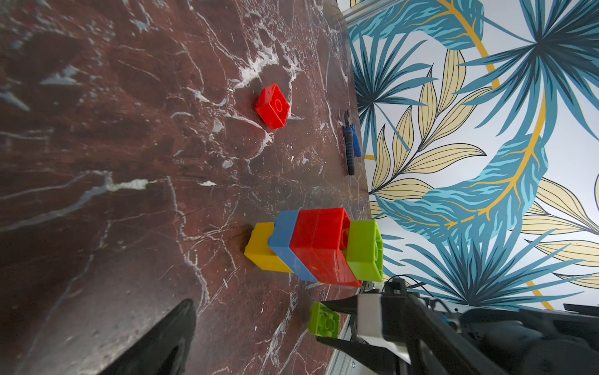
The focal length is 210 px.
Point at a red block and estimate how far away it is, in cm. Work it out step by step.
Location: (273, 107)
Opposite edges: (262, 91), (283, 125)
Apparent size = sqrt((283 - 262)^2 + (125 - 91)^2) = 40 px
Physical size: about 4.2 cm
Distance from the camera = focal length * physical size / apparent size = 210 * 4.2 / 40 = 22.1 cm
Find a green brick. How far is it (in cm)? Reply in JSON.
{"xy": [365, 244], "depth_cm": 14.8}
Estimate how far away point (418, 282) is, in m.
0.756
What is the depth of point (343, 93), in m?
0.578
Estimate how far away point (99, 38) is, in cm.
11.8
